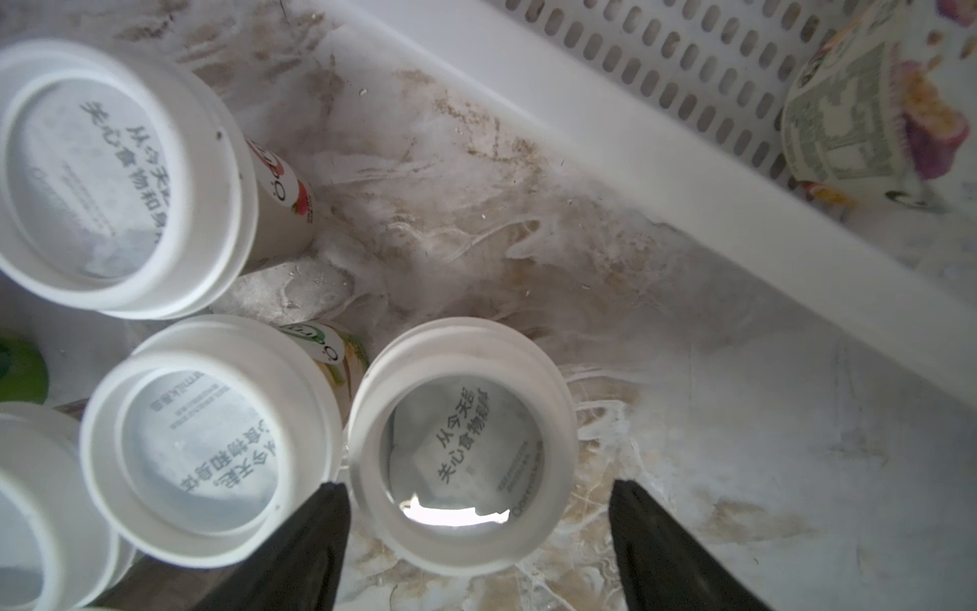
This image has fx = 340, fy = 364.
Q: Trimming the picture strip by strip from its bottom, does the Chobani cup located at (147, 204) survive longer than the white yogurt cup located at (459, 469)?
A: Yes.
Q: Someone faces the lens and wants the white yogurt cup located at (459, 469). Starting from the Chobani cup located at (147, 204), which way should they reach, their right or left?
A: Left.
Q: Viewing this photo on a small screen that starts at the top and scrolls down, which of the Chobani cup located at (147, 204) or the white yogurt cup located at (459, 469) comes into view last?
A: The white yogurt cup.
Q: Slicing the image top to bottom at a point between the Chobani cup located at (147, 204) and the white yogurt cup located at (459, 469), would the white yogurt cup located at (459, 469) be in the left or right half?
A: Right.
